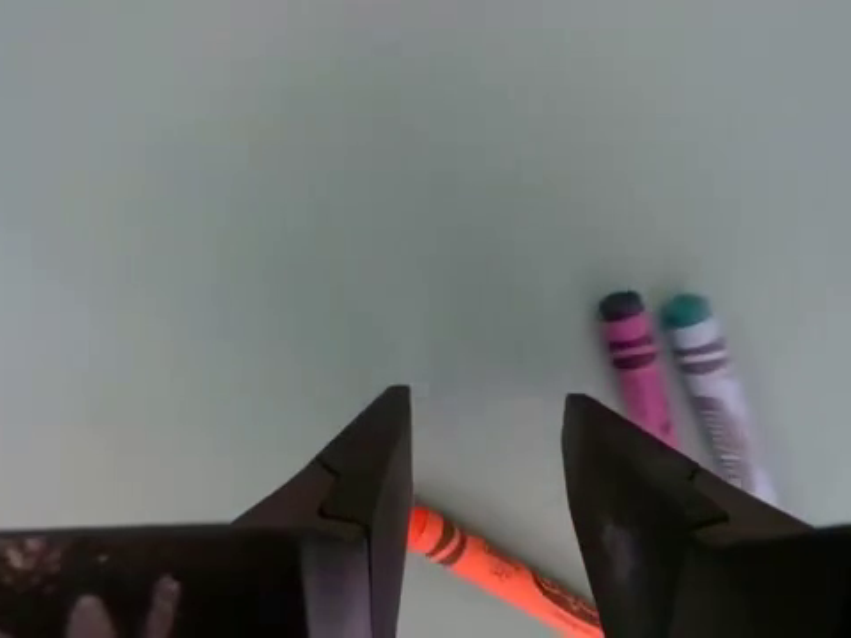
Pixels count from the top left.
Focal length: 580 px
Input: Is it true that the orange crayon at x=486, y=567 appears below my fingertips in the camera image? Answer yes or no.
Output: yes
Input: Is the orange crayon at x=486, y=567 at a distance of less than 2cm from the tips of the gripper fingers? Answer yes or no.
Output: no
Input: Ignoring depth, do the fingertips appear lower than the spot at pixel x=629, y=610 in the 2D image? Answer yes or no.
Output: no
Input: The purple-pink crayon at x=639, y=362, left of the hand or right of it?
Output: right
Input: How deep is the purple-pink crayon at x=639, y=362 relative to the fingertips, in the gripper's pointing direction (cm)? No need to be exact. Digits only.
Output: 2
